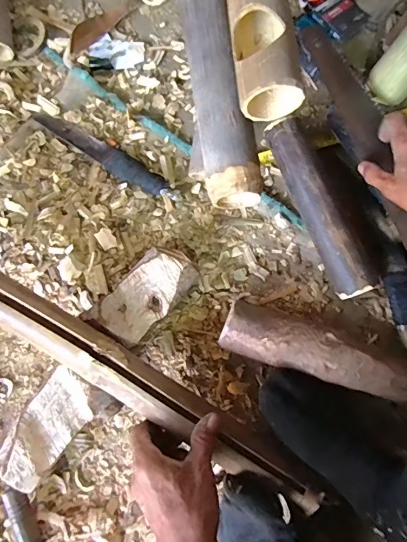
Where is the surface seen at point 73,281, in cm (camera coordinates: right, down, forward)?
(-18.2, 1.4, 57.6)

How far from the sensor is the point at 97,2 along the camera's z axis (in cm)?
68.3

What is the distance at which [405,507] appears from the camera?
1.307 ft

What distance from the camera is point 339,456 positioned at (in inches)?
18.54

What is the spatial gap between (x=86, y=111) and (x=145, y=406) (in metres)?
0.448

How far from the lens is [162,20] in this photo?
678mm

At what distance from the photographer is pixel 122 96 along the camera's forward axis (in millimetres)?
652

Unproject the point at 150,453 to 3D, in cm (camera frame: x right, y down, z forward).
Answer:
(-5.5, 18.7, 43.9)

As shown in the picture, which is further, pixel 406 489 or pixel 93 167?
pixel 93 167

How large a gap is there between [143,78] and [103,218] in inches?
9.82

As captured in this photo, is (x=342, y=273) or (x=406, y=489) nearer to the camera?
(x=406, y=489)

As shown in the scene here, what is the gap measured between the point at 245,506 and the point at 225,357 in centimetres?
16.9

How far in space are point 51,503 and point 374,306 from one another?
1.582ft

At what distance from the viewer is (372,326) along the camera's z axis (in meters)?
0.571

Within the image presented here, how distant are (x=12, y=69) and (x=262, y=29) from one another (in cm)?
43.2

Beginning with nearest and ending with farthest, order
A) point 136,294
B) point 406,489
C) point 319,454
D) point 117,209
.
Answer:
1. point 406,489
2. point 319,454
3. point 136,294
4. point 117,209

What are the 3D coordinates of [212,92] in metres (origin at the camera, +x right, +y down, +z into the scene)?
(0.010, -0.185, 0.419)

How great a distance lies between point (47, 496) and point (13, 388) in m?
0.139

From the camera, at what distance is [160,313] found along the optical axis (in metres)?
0.527

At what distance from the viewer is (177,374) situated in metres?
0.559

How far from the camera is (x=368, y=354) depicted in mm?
508

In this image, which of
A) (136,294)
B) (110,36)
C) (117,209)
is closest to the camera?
(136,294)

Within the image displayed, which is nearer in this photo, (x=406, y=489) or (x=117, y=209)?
(x=406, y=489)
